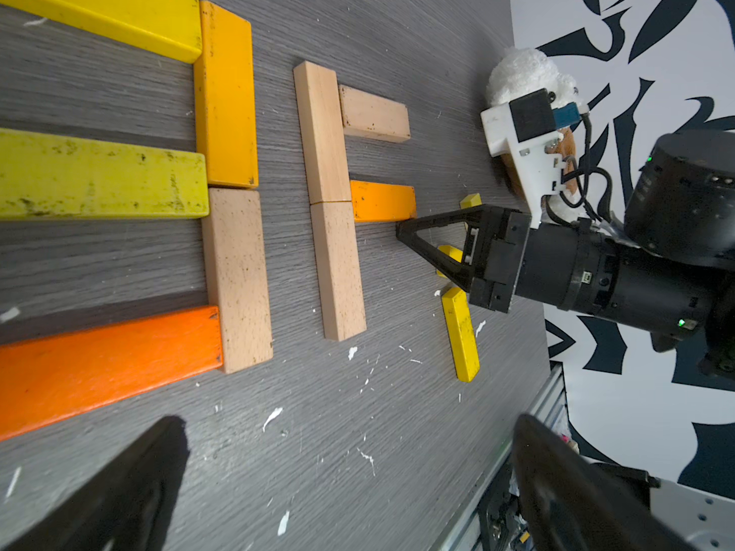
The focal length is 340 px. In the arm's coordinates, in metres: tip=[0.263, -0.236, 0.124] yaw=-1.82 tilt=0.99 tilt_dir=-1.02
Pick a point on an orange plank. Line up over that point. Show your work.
Orange plank: at (23, 386)
Where the gripper would land: (181, 381)
Error right in the picture ≈ -0.060 m
Error up in the picture ≈ 0.009 m
Picture right, in the arm's axes = (cos(yaw), sin(yaw)) = (cos(-1.82), sin(-1.82)) = (-0.247, -0.969)
Picture up, in the arm's axes = (-sin(yaw), cos(yaw)) = (0.969, -0.247)
Move = error right · picture right + error up · picture up = -0.060 · (-0.247, -0.969) + 0.009 · (0.969, -0.247) = (0.024, 0.056) m
Goal = tip + move = (0.263, -0.236) + (0.024, 0.056) = (0.287, -0.180) m
Length of the move = √(0.024² + 0.056²) = 0.061 m
Already lined up (within 0.02 m)? 0.061 ≥ 0.02, so no
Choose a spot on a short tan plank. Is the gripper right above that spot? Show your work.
Short tan plank: at (232, 226)
Where the gripper would land: (181, 381)
Error right in the picture ≈ 0.013 m
Error up in the picture ≈ 0.075 m
Picture right, in the arm's axes = (cos(yaw), sin(yaw)) = (cos(-1.82), sin(-1.82)) = (-0.247, -0.969)
Picture up, in the arm's axes = (-sin(yaw), cos(yaw)) = (0.969, -0.247)
Move = error right · picture right + error up · picture up = 0.013 · (-0.247, -0.969) + 0.075 · (0.969, -0.247) = (0.069, -0.031) m
Goal = tip + move = (0.263, -0.236) + (0.069, -0.031) = (0.332, -0.267) m
Length of the move = √(0.069² + (-0.031)²) = 0.076 m
Lined up (within 0.02 m)? 0.076 ≥ 0.02, so no
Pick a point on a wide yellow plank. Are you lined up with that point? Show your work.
Wide yellow plank: at (3, 173)
Where the gripper would land: (181, 381)
Error right in the picture ≈ -0.074 m
Error up in the picture ≈ 0.078 m
Picture right, in the arm's axes = (cos(yaw), sin(yaw)) = (cos(-1.82), sin(-1.82)) = (-0.247, -0.969)
Picture up, in the arm's axes = (-sin(yaw), cos(yaw)) = (0.969, -0.247)
Move = error right · picture right + error up · picture up = -0.074 · (-0.247, -0.969) + 0.078 · (0.969, -0.247) = (0.094, 0.052) m
Goal = tip + move = (0.263, -0.236) + (0.094, 0.052) = (0.357, -0.184) m
Length of the move = √(0.094² + 0.052²) = 0.107 m
Lined up (within 0.02 m)? 0.107 ≥ 0.02, so no
